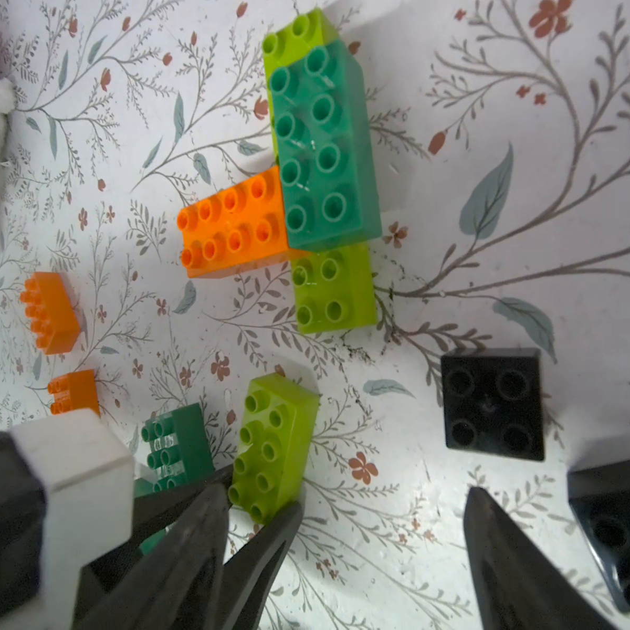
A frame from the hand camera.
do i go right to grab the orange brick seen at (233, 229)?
nope
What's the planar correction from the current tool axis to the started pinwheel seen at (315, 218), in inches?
0.5 to the left and 2.3 up
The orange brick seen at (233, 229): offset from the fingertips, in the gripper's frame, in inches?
2.0 to the left, 1.9 up and 3.5 forward
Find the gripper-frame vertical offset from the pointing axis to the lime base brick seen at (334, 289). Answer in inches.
1.1 up
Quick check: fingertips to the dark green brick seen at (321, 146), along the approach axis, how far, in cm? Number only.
7.6
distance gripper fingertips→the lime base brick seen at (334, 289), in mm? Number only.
80
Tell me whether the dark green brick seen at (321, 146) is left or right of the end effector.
left
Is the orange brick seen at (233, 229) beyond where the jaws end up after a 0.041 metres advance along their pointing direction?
yep
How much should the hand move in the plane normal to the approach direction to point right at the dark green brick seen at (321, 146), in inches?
0.4 to the left and 3.1 up
